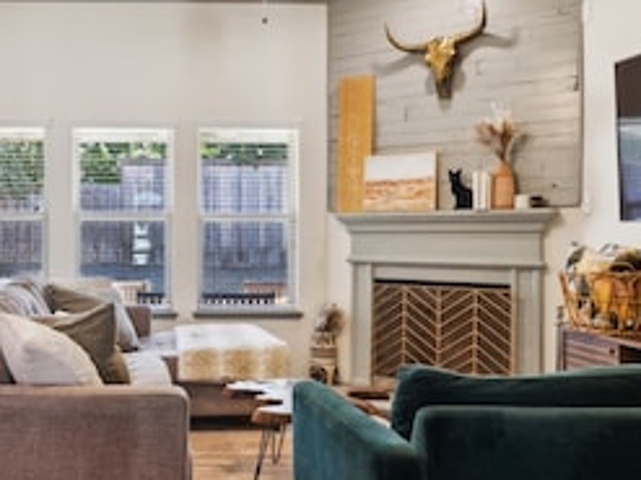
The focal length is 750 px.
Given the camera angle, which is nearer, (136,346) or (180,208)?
(136,346)

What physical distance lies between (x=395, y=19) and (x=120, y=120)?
210cm

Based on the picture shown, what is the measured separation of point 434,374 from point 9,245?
4228mm

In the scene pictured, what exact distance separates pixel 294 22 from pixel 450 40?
45.1 inches

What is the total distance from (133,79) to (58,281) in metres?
1.62

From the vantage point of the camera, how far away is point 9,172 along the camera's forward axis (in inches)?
209

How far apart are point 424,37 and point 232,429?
3.00 meters

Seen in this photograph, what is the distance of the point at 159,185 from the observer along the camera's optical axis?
563cm

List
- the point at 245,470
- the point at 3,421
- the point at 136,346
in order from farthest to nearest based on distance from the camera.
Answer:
1. the point at 136,346
2. the point at 245,470
3. the point at 3,421

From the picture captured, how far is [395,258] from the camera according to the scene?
5.55m

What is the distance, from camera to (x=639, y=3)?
4604 mm

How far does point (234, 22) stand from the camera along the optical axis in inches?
223

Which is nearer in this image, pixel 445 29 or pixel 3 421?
pixel 3 421

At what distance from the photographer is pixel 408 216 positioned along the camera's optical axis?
541cm

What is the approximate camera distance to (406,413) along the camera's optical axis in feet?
6.69

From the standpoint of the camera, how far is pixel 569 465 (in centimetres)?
191

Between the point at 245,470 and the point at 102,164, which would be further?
the point at 102,164

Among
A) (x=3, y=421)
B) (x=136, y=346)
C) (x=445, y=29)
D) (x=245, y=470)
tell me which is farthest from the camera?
(x=445, y=29)

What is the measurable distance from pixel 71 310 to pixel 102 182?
1513 mm

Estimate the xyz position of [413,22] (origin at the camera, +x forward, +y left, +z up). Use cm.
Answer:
(558, -59, 153)

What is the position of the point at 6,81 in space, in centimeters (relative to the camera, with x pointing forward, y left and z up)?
(520, 231, 118)

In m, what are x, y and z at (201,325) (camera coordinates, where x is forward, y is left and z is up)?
(5.32, 0.87, -0.61)

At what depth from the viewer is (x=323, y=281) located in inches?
230
